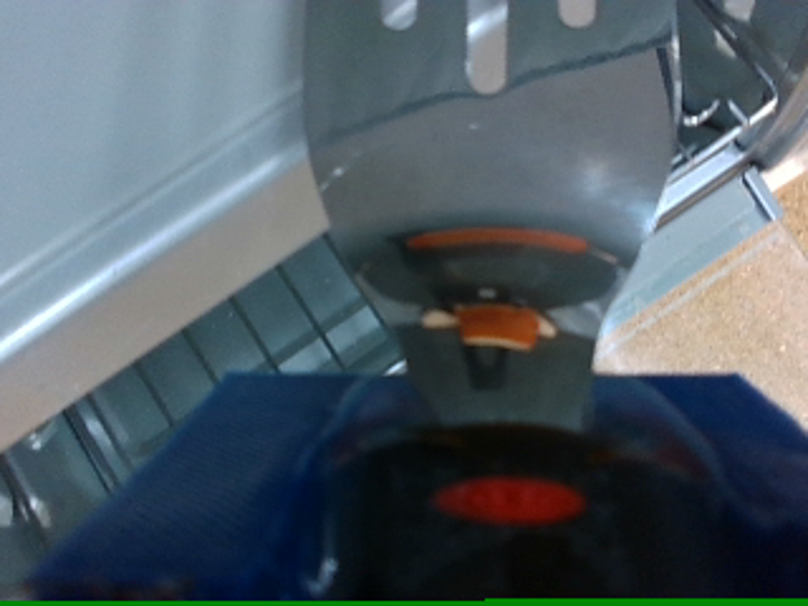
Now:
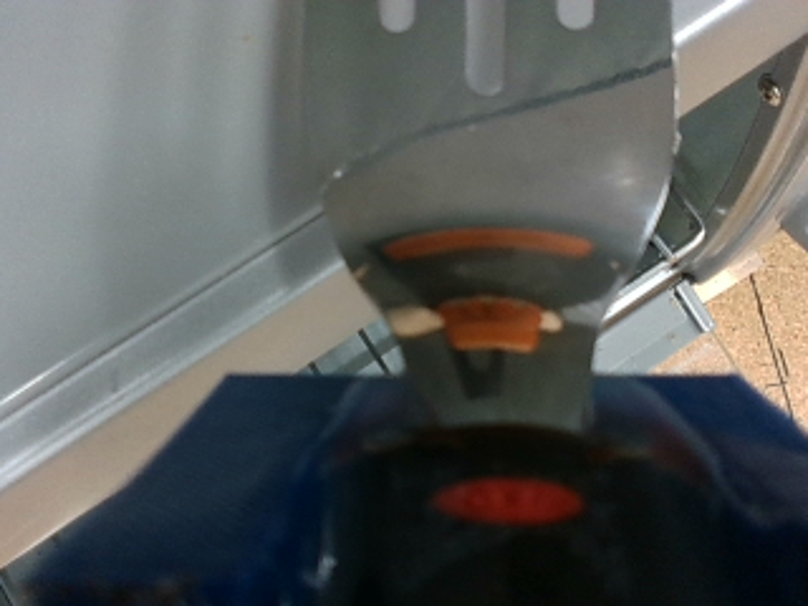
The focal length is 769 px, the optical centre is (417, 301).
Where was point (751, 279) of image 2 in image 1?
out of view
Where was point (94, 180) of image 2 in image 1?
out of view
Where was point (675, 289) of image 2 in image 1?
[743, 176]
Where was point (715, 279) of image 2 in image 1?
[783, 167]
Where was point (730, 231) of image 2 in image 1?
[800, 103]
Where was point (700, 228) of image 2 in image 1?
[773, 96]
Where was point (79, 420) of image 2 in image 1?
[209, 194]
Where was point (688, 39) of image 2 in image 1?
out of view
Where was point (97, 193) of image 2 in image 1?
out of view
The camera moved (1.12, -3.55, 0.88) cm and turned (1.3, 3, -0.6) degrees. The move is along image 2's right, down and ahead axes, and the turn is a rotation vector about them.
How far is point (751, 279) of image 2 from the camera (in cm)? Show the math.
Match in image 1: out of view, so can't triangulate
Depth: about 37.7 cm
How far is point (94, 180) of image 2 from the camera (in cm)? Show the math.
Match in image 1: out of view, so can't triangulate
Depth: about 12.7 cm
